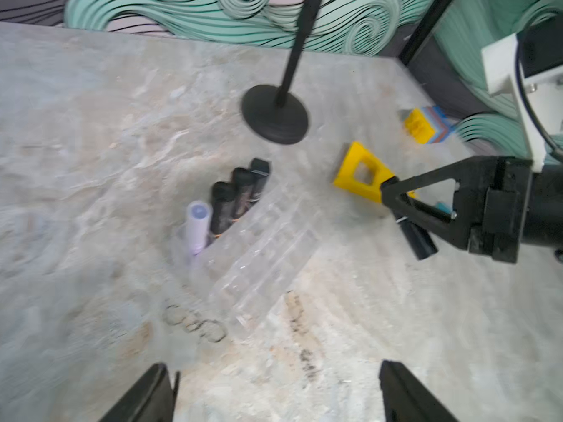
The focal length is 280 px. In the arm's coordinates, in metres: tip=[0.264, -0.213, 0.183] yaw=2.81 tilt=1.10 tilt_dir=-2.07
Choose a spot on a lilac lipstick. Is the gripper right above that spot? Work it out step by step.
Lilac lipstick: at (197, 222)
Going straight down, the gripper lands at: (211, 405)
Offset right in the image ≈ -0.035 m
Offset up in the image ≈ 0.097 m
Image right, in the arm's axes = (cos(yaw), sin(yaw)) = (cos(2.81), sin(2.81)) = (-0.946, 0.326)
Image up, in the arm's axes = (-sin(yaw), cos(yaw)) = (-0.326, -0.946)
Move = offset right × image right + offset up × image up = -0.035 × (-0.946, 0.326) + 0.097 × (-0.326, -0.946) = (0.001, -0.103) m
Goal = tip + move = (0.264, -0.213) + (0.001, -0.103) = (0.265, -0.316) m
Distance to move = √(0.001² + (-0.103)²) = 0.103 m
Lined up (within 0.02 m)? 0.103 ≥ 0.02, so no
